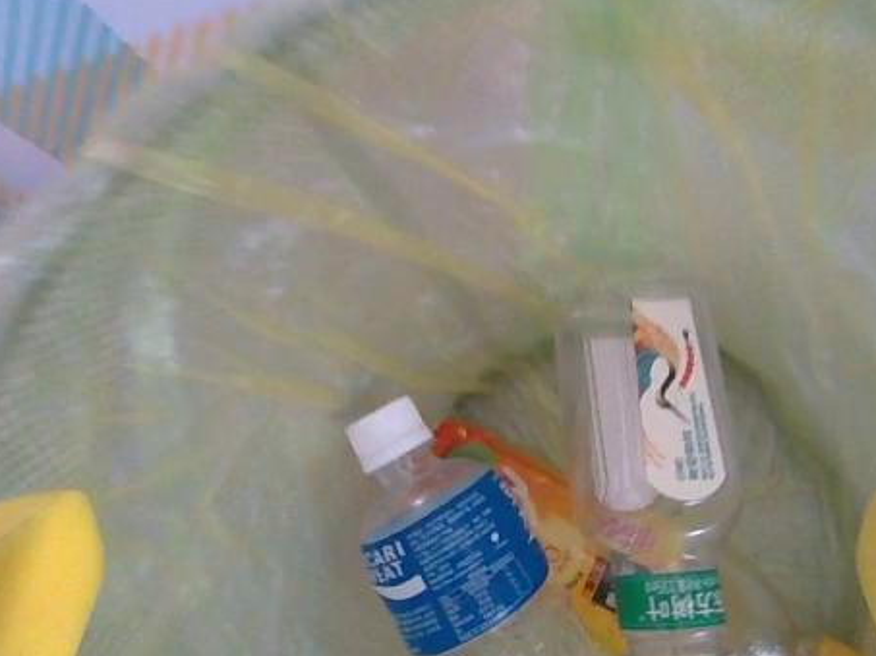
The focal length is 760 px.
**Robot, how far up or down in your own frame do you need to shift to line up with the white-capped bottle at (455, 560), in meters?**
Estimate: 0.154 metres down.

**left shift needed to align gripper with the cap at (391, 432)?**
yes

**How far should I advance the hand so its fingertips are level with the cap at (391, 432), in meters?**
Approximately 0.170 metres.

